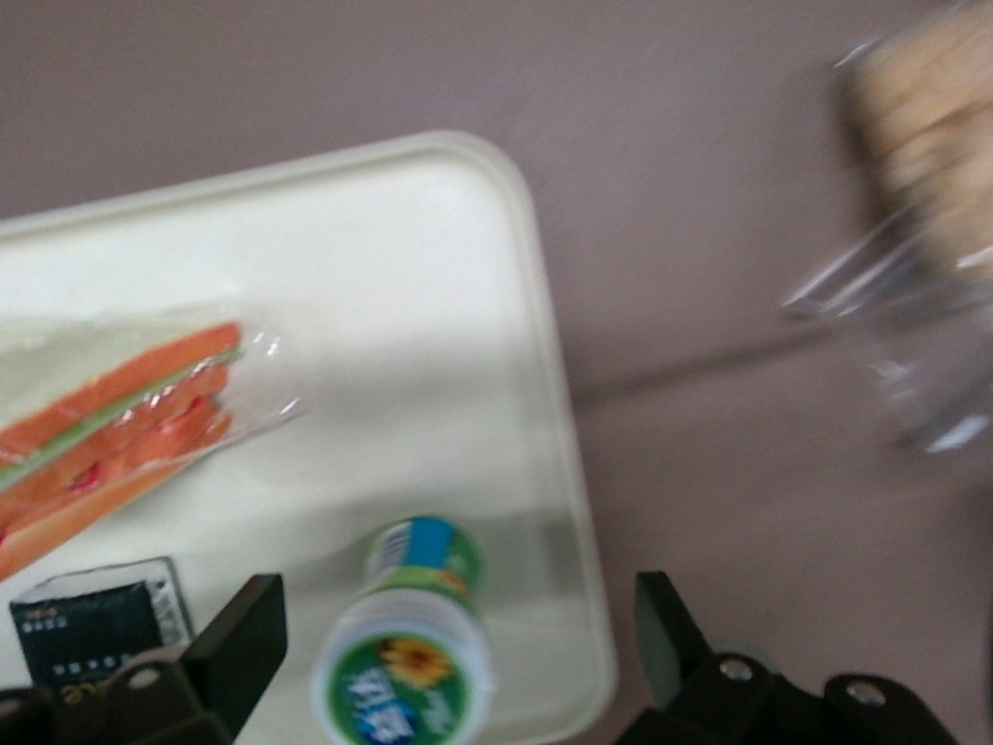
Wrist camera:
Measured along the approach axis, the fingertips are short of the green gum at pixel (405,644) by 2.2 cm.
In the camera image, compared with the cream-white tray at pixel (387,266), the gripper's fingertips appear lower.
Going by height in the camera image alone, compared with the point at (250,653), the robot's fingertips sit higher.
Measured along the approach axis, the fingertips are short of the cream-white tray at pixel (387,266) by 9.9 cm.
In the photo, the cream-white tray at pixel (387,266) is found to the left of the gripper.
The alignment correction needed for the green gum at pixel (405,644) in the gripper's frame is 2.0 cm to the left and 3.2 cm down.
